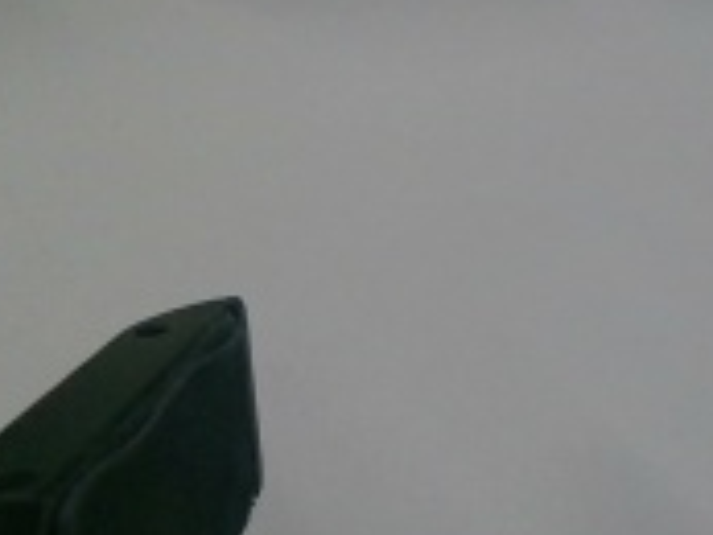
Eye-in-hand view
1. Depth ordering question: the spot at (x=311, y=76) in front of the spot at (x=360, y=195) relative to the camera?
no
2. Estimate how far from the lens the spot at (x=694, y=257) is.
approx. 0.249 metres
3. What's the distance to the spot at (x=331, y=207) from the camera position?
approx. 0.246 metres
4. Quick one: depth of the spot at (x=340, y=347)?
approx. 0.207 metres
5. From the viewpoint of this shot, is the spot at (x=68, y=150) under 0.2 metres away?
no
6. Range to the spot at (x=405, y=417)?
approx. 0.193 metres
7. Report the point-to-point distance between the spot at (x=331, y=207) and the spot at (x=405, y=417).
approx. 0.073 metres
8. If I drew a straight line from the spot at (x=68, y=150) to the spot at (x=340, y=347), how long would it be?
approx. 0.095 metres
